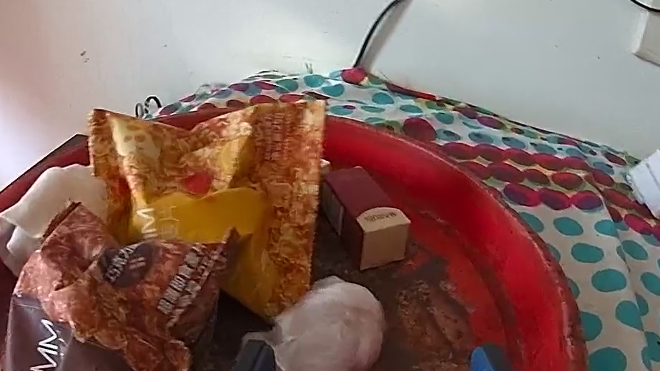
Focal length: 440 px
- Tell me how far into the scene the crumpled white paper sits, measured from the camera. Reply in plain English.
- It's roughly 328 millimeters from the lens.
- Before I do anything, I need to know how wide the small dark red box is. Reply in plain English.
- I'd say 36 millimeters.
- From the camera, how far is the round red tray? Reply in plain English.
- Somewhere near 228 millimeters.
